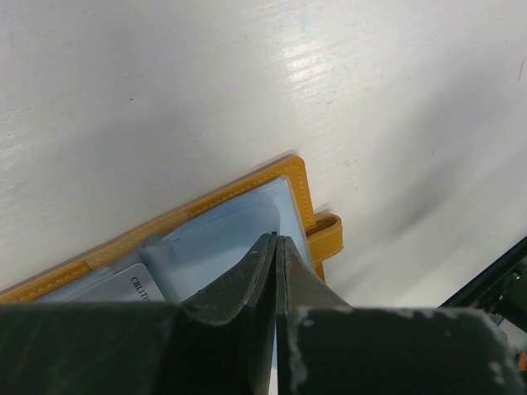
For someone standing in front of the camera and facing it, is the pale credit card @ column 129, row 287 to their left or right?
Options: right | left
Answer:
right
To reach the pale credit card @ column 129, row 287 from the image centre, should the gripper move towards or away from the image's right edge?
Options: away from | towards
Answer:
away from
